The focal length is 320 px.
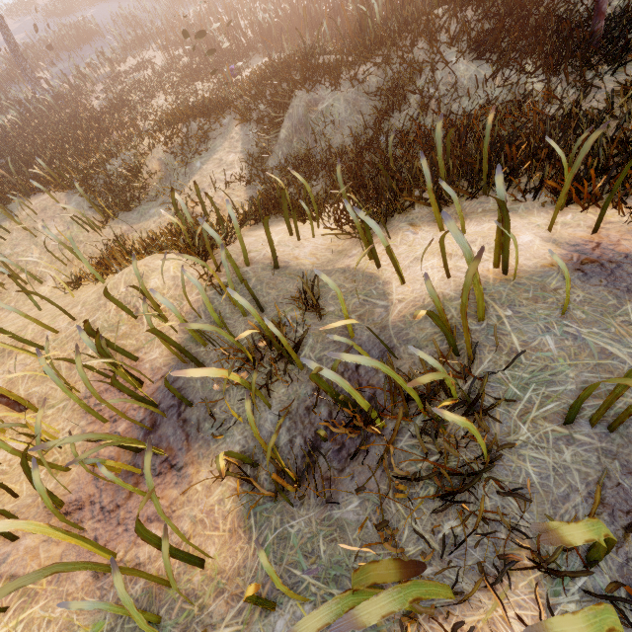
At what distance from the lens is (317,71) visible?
714 centimetres

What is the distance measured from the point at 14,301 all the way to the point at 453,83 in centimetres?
1070

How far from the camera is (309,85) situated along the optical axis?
718cm

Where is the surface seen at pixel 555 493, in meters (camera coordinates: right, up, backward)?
(1.34, -0.99, -1.76)

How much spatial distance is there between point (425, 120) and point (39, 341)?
7.53 m

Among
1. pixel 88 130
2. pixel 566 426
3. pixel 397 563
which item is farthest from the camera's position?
pixel 88 130

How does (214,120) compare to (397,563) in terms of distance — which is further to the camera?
(214,120)

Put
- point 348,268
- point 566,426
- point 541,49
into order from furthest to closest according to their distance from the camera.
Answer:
point 541,49
point 348,268
point 566,426

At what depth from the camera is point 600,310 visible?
2.35 meters

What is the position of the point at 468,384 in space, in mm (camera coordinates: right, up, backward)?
(1142, -514, -2365)

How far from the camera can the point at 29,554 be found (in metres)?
2.67

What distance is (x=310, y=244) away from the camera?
5.03 m

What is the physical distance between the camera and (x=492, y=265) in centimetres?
304

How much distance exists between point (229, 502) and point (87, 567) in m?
0.96

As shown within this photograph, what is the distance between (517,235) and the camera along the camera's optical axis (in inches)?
126

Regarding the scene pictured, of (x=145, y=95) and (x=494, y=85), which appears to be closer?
(x=494, y=85)

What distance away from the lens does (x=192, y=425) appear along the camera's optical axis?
3102 millimetres

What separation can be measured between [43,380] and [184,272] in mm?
2558

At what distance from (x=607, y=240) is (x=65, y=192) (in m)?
12.6

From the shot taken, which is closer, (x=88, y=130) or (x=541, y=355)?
(x=541, y=355)

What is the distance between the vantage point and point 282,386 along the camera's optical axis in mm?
3072

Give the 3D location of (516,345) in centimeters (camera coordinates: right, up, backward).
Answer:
(152, -22, -240)

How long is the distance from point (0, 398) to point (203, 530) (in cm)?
316
